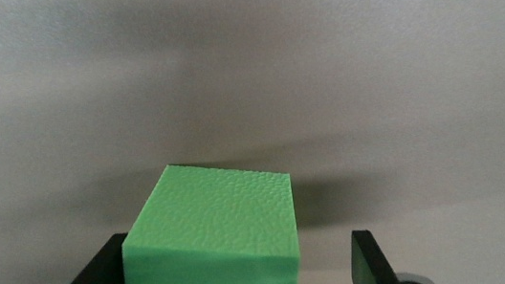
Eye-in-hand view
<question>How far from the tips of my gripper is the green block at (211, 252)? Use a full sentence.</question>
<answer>The gap from the gripper tips to the green block at (211, 252) is around 4.3cm.</answer>
